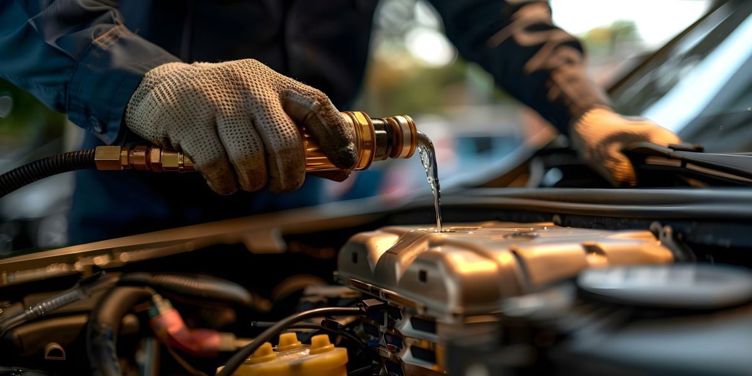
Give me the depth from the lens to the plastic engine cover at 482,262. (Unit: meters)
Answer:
That's 0.411 m.
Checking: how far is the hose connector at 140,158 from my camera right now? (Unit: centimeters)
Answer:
Around 50.8 cm.
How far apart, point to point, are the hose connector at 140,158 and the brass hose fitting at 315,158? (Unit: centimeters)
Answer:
It comes to 12.0 cm.
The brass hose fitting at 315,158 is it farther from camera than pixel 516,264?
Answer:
Yes
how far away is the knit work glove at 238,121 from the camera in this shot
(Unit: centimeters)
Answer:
Maybe 49.7 cm.
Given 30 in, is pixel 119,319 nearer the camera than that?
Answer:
Yes
